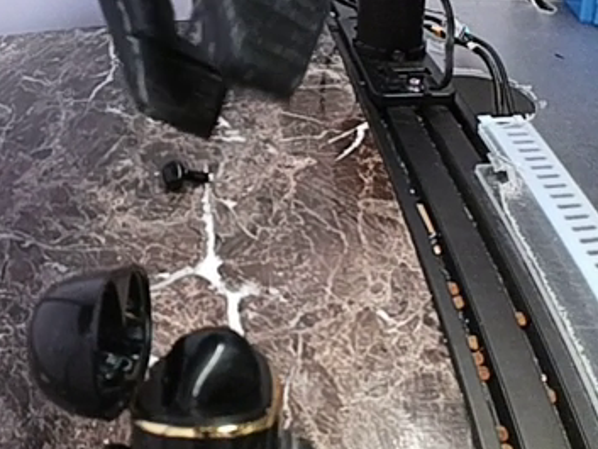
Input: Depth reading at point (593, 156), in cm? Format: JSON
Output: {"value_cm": 38.8}
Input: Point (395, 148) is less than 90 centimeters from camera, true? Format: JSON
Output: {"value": true}
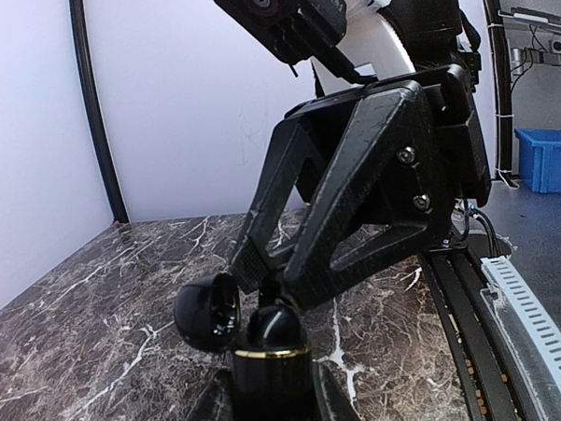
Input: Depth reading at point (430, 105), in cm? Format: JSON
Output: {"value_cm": 11.6}
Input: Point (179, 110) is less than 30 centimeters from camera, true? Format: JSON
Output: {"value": false}
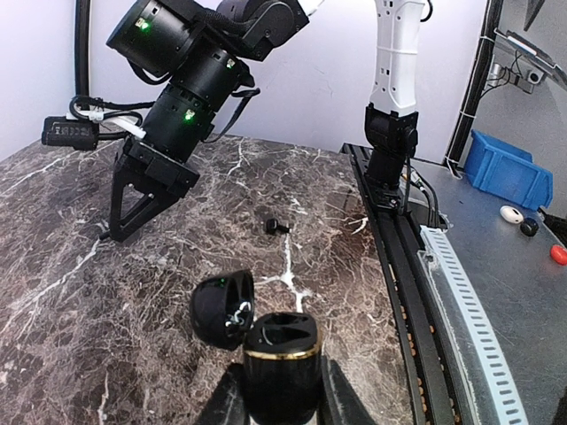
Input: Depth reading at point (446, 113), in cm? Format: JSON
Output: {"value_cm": 65.2}
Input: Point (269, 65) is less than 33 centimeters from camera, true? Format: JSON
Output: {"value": false}
